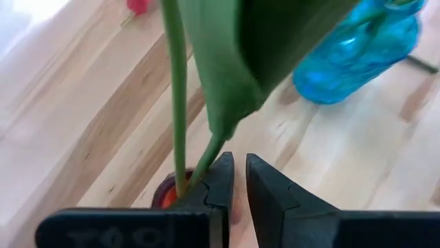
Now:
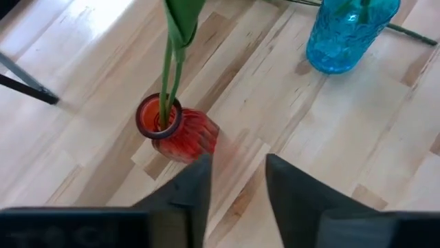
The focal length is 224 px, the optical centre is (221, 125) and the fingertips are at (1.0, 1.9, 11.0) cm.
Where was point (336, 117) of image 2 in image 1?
[328, 158]
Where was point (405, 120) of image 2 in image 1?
[405, 163]
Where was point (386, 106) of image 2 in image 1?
[384, 145]
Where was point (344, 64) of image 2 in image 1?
[339, 96]
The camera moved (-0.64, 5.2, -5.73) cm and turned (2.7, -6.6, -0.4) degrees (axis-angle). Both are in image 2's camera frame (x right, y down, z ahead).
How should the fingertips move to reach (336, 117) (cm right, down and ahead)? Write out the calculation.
In image 1: (328, 158)
Lens distortion: small
Corrected for the turn = (328, 158) rotated by (-2.7, 6.6, 0.4) degrees = (363, 172)
Parallax in y = 172 − 117 = 55 px
Pixels from centre = 172 − 125 = 47 px
Depth = (focal length × move down − pixels from centre × move ahead) ÷ parallax = (224 × 5.2 − 47 × (-5.73)) ÷ 55 = (1164.8 − (-269.31)) ÷ 55 = 1434.11 ÷ 55 = 26.1 cm
Right of the camera ≈ 13.6 cm
Down from the camera ≈ -1.0 cm
From the fingertips = (right, down, depth) − fingertips = (13.6, -1.0, 26.1) − (1.0, 1.9, 11.0) = (12.6, -2.9, 15.1) cm
If I closed now, would that point be between the fingertips? no
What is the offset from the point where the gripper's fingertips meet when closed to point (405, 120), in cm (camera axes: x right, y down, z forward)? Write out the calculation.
In image 1: (405, 163)
Lens distortion: small
Corrected for the turn = (405, 163) rotated by (-2.7, 6.6, 0.4) degrees = (455, 180)
Parallax in y = 180 − 120 = 60 px
Pixels from centre = 180 − 125 = 55 px
Depth = (focal length × move down − pixels from centre × move ahead) ÷ parallax = (224 × 5.2 − 55 × (-5.73)) ÷ 60 = (1164.8 − (-315.15)) ÷ 60 = 1479.95 ÷ 60 = 24.7 cm
Right of the camera ≈ 20.6 cm
Down from the camera ≈ -0.6 cm
From the fingertips = (right, down, depth) − fingertips = (20.6, -0.6, 24.7) − (1.0, 1.9, 11.0) = (19.6, -2.5, 13.7) cm
If I closed now, would that point be between the fingertips? no
